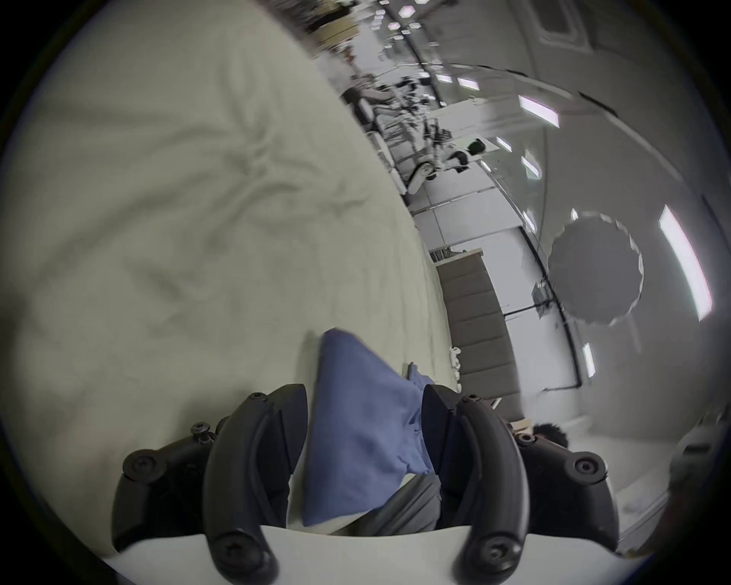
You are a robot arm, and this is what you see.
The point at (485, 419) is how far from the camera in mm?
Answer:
That's 69mm.
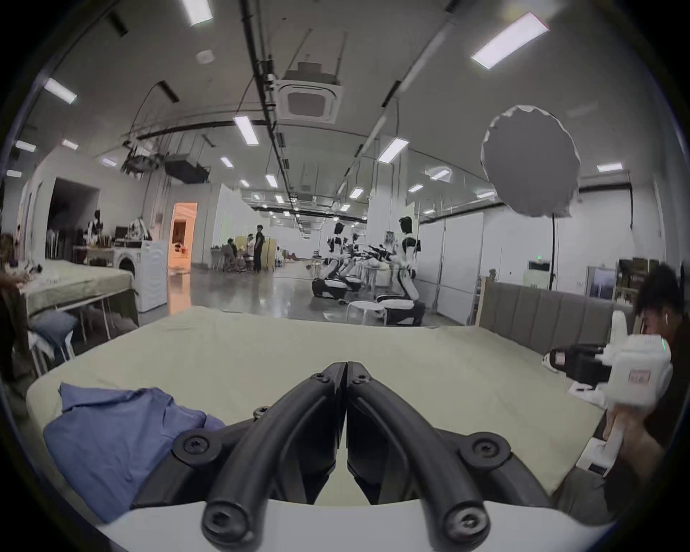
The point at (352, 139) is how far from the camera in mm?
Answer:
That's 6130mm.
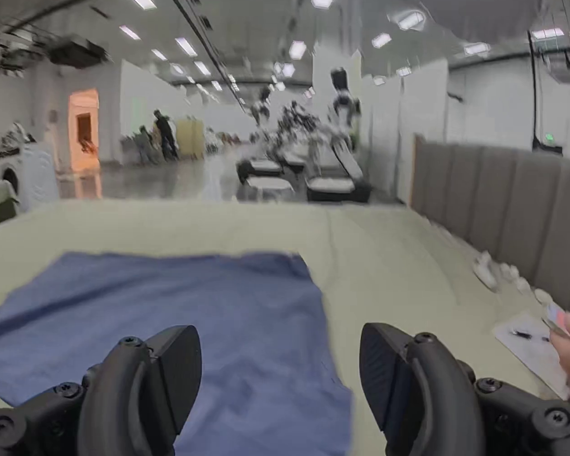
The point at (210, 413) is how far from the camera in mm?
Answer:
That's 244mm.
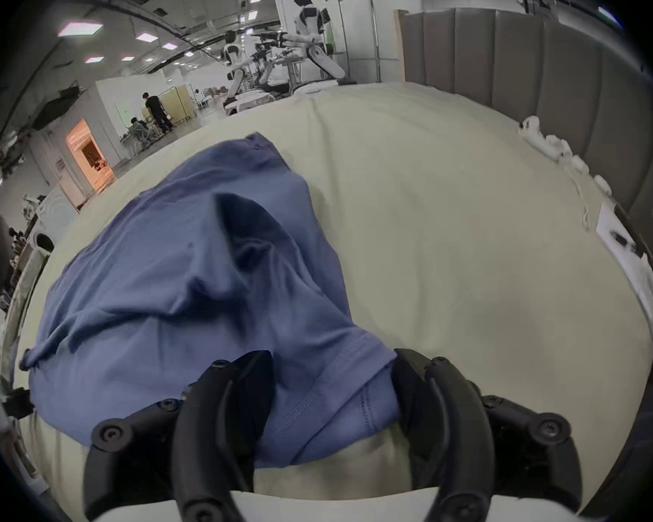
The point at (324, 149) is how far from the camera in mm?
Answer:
That's 199mm.
